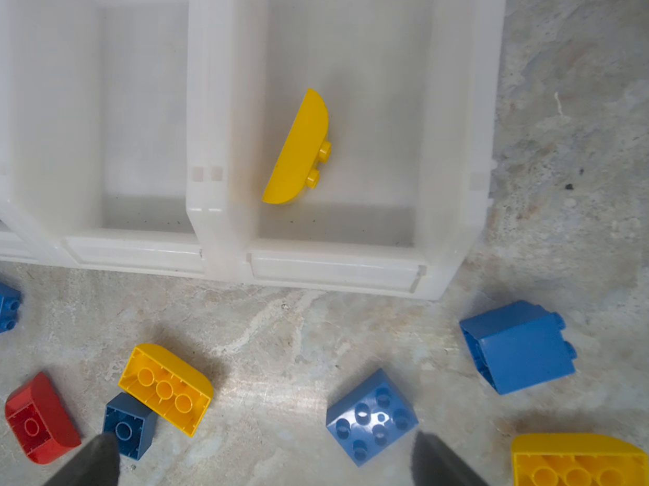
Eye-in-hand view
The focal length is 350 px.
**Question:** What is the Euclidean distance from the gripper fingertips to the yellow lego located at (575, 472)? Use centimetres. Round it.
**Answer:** 21 cm from the fingertips.

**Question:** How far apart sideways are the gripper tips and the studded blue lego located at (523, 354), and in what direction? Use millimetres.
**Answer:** It's 133 mm right.

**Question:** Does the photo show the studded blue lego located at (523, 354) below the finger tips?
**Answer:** No.

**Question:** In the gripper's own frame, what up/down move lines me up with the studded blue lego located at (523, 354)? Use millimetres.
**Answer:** The gripper should go 41 mm down.

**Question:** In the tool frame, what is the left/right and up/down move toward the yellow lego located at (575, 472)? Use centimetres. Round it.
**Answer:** Shift 17 cm right and 10 cm down.

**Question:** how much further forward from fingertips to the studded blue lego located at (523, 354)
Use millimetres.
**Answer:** I'd say 84 mm.

